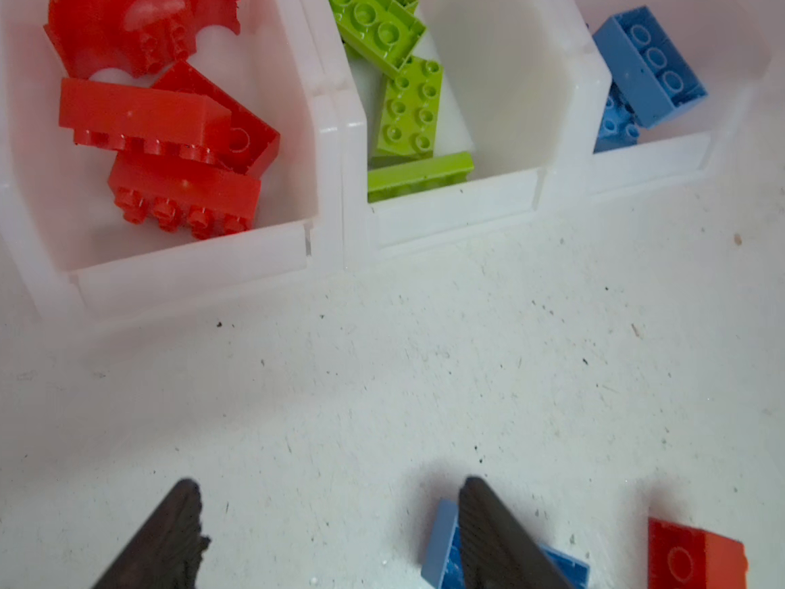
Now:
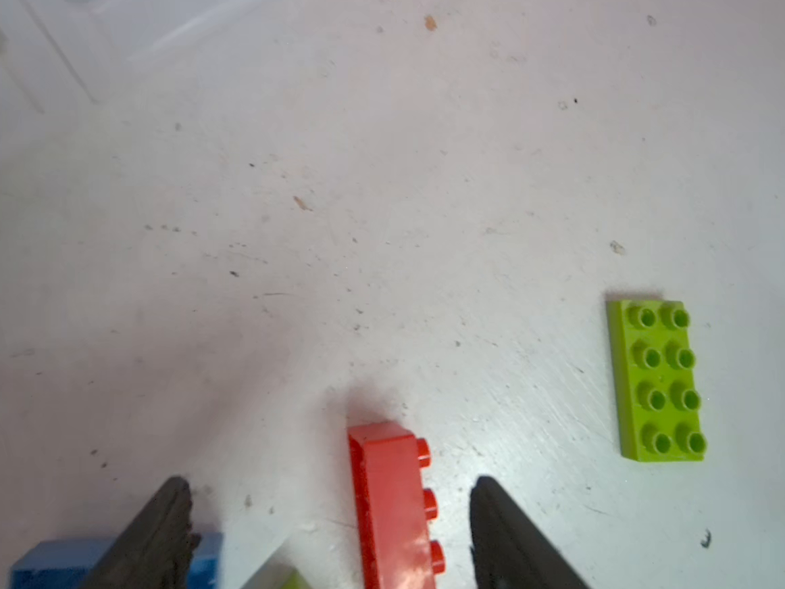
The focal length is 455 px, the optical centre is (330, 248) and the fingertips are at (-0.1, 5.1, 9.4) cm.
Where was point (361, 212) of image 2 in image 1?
[676, 356]
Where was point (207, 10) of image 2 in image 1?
[634, 184]
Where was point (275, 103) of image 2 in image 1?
[627, 252]
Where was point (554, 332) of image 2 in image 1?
out of view
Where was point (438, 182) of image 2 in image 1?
[732, 358]
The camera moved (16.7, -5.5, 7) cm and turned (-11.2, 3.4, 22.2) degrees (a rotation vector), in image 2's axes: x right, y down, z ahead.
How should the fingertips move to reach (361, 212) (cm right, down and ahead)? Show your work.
Match in image 1: (676, 356)
Lens distortion: small
Without the rotation = (676, 356) rotated by (11.2, -3.4, -22.2) degrees = (634, 138)
Disparity in x = 634 - 361 = 273 px
Pixels from centre = 634 - 330 = 304 px
Depth = (focal length * move right - pixels from centre * move ahead) / disparity = (455 * 16.7 - 304 * 7) / 273 = (7598.5 - 2128) / 273 = 5470.5 / 273 = 20.0 cm
Right of the camera = (x - centre x) * depth / focal length = (361 - 330) * 20.0 / 455 = 1.4 cm
Down from the camera = (y - centre y) * depth / focal length = (212 - 248) * 20.0 / 455 = -1.6 cm
From the fingertips = (right, down, depth) - fingertips = (1.4, -1.6, 20.0) - (-0.1, 5.1, 9.4) = (1.5, -6.7, 10.6) cm
Between the fingers? no
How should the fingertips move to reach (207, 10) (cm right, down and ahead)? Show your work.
Match in image 1: (634, 184)
Lens distortion: small
Without the rotation = (634, 184) rotated by (11.2, -3.4, -22.2) degrees = (552, -16)
Disparity in x = 552 - 207 = 345 px
Pixels from centre = 552 - 330 = 222 px
Depth = (focal length * move right - pixels from centre * move ahead) / disparity = (455 * 16.7 - 222 * 7) / 345 = (7598.5 - 1554) / 345 = 6044.5 / 345 = 17.5 cm
Right of the camera: about -4.8 cm
Down from the camera: about -8.6 cm
From the fingertips = (right, down, depth) - fingertips = (-4.8, -8.6, 17.5) - (-0.1, 5.1, 9.4) = (-4.7, -13.7, 8.1) cm
Between the fingers? no
